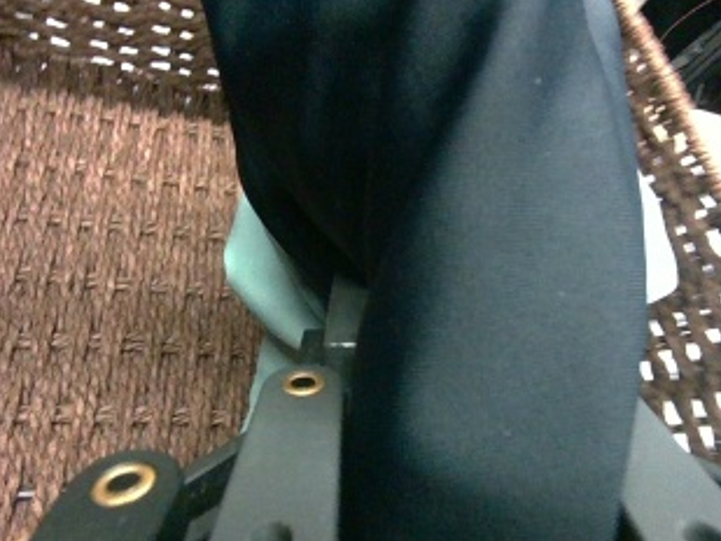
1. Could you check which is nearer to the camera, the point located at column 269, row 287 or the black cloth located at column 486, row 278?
The black cloth.
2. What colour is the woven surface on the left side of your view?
Brown
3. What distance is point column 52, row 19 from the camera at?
214 millimeters.
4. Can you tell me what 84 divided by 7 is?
12
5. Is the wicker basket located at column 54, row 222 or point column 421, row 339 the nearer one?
Point column 421, row 339.
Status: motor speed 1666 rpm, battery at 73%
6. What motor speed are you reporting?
My motor speed is 1666 rpm.
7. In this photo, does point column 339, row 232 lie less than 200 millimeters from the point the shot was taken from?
Yes.
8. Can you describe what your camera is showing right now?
I'm looking down into a woven basket, with my gripper at the bottom of the view. A large piece of dark fabric hangs in front of me, and some paler material shows behind it.
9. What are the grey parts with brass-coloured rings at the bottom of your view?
They look like parts of my own gripper.
